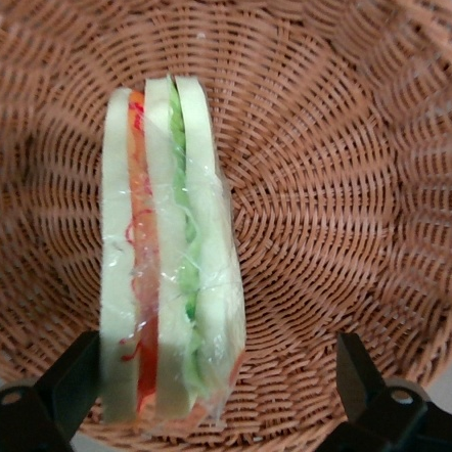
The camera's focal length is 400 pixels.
Of the basket and the sandwich, the one with the larger depth is the basket.
The true length of the sandwich, not its pixel size, is 14.3 centimetres.
A gripper closing on the sandwich needs an opening of about 5.2 centimetres.
